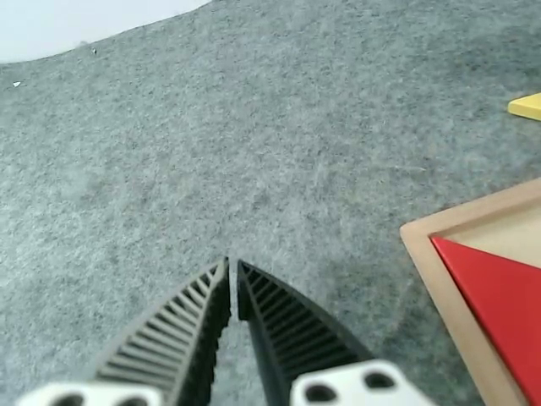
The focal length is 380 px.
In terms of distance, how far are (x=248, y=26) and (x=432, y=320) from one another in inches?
11.57

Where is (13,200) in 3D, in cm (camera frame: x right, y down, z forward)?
(-20.6, -0.2, 30.9)

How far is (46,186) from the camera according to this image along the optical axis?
1.006 feet

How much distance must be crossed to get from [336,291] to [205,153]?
139 millimetres

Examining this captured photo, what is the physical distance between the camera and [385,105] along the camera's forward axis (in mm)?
247

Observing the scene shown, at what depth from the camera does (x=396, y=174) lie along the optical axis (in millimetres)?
215

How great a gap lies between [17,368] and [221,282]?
7.16 inches

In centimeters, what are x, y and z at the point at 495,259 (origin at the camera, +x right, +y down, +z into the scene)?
(9.8, 2.4, 16.6)

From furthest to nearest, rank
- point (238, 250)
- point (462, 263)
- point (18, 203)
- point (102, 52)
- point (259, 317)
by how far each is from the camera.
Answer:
point (102, 52)
point (18, 203)
point (238, 250)
point (462, 263)
point (259, 317)

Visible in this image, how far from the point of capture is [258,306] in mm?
104

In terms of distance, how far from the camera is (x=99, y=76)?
0.380m

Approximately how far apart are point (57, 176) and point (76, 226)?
0.065 meters

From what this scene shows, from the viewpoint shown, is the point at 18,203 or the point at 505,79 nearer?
the point at 505,79

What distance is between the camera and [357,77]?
0.269m

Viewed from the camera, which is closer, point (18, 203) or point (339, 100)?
point (339, 100)

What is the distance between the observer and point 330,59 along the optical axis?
0.946 ft

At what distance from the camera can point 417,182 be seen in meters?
0.209

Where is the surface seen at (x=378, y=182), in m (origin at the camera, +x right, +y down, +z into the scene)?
(0.062, -0.012, 0.216)

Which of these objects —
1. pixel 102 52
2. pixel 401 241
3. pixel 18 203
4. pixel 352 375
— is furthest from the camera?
pixel 102 52

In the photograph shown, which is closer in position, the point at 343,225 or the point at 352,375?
the point at 352,375

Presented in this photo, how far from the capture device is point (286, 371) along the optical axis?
0.081 meters

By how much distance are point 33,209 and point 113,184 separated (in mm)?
70

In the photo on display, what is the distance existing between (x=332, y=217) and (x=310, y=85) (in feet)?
0.379
